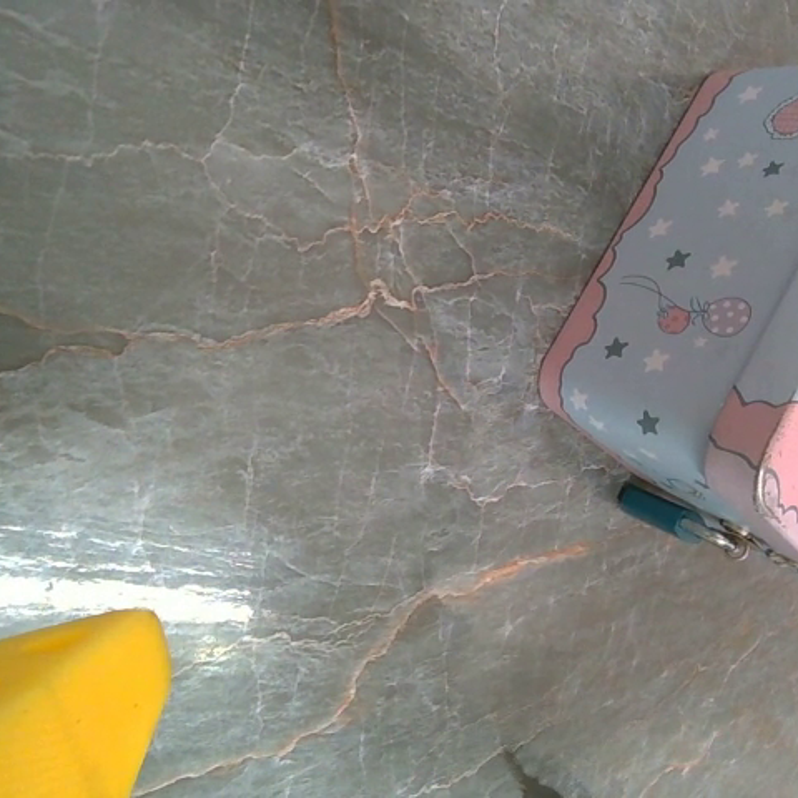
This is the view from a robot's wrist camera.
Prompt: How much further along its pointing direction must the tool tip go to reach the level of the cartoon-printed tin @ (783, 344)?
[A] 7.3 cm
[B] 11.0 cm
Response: A

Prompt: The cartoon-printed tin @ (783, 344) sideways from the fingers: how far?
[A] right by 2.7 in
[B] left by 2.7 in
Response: A

